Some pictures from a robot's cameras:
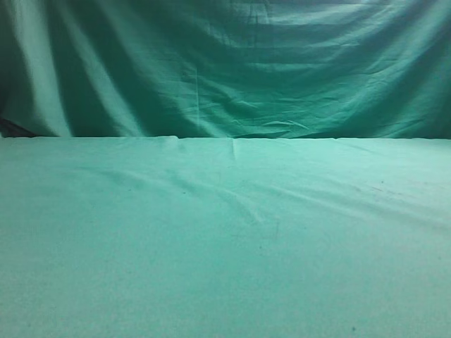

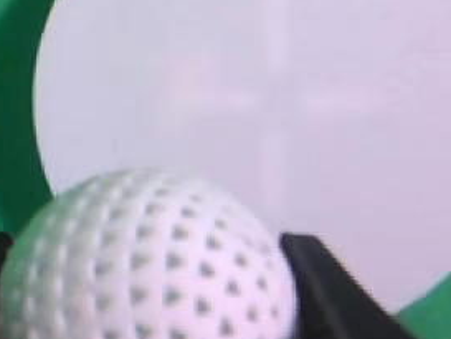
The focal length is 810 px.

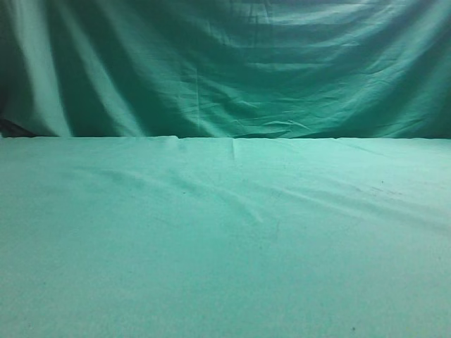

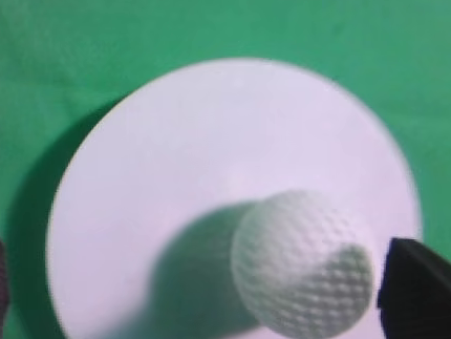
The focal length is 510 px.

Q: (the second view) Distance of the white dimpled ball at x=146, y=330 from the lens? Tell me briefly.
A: Roughly 9.2 centimeters from the viewpoint.
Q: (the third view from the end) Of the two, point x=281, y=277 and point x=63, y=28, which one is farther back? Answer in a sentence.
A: The farther one is point x=63, y=28.
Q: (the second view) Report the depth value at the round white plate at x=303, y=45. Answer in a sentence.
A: It's about 20.6 centimeters away.
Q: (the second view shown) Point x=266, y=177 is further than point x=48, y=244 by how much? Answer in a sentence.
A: Point x=266, y=177 sits 11.2 centimeters further back.
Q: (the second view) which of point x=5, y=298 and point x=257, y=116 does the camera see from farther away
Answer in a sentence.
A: It would be point x=257, y=116.
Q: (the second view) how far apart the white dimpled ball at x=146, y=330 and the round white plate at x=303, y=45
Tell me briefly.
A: Around 12.7 centimeters, point to point.
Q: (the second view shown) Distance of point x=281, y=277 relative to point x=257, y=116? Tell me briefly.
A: 10.8 centimeters
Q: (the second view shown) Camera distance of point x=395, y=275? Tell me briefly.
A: Looks like 21.2 centimeters.
